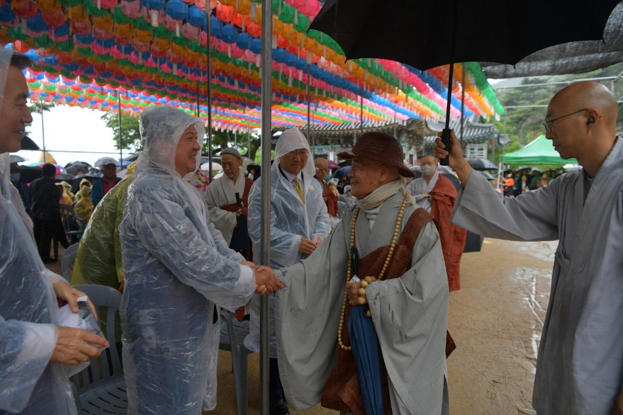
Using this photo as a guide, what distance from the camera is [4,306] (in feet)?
3.50

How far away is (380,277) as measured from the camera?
1752 mm

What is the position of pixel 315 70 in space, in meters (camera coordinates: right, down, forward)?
(0.06, -2.24, 6.38)

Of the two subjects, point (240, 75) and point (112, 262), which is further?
point (240, 75)

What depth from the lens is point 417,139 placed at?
18.4m

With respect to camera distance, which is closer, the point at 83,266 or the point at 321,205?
the point at 83,266

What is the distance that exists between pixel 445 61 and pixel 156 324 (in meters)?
2.15

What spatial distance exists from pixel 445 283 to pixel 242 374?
4.75ft

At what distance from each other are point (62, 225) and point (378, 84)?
5.81 m

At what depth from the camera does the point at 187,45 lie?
5.12 m

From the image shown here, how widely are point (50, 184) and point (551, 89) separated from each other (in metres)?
47.4

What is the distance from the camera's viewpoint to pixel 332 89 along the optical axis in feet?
24.4

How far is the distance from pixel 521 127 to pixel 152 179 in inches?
1739

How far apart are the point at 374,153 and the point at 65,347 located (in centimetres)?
133

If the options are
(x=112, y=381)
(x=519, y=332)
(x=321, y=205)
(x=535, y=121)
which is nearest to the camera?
(x=112, y=381)

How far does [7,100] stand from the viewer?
1.06 m

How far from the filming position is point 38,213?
244 inches

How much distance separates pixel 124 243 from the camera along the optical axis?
173 cm

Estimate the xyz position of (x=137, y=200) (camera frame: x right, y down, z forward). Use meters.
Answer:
(-0.74, -0.03, 1.66)

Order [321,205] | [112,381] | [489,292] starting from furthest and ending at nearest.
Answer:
1. [489,292]
2. [321,205]
3. [112,381]

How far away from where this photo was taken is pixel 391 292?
165 cm

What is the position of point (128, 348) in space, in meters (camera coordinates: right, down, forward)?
(-0.82, 0.63, 1.75)

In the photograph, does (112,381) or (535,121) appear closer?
(112,381)
